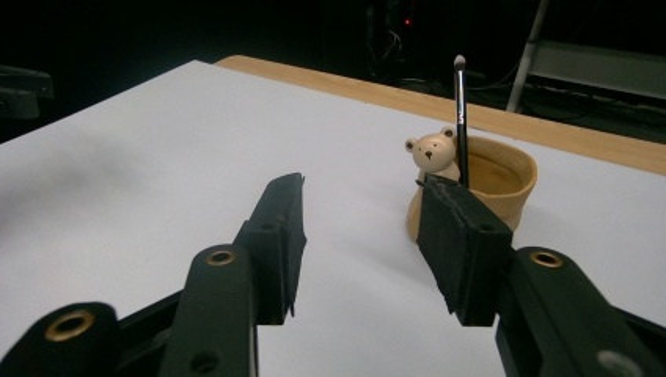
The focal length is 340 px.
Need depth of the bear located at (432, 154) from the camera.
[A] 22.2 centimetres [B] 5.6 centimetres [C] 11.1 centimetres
[A]
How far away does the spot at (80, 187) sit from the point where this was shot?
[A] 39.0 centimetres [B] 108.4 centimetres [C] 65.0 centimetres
[A]
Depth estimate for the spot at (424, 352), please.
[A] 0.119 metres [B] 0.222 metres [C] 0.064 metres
[B]
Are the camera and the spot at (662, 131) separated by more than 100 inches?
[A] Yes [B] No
[B]
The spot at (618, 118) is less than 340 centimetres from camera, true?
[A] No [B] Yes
[B]
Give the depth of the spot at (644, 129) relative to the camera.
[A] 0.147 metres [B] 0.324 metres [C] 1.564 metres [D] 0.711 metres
[C]
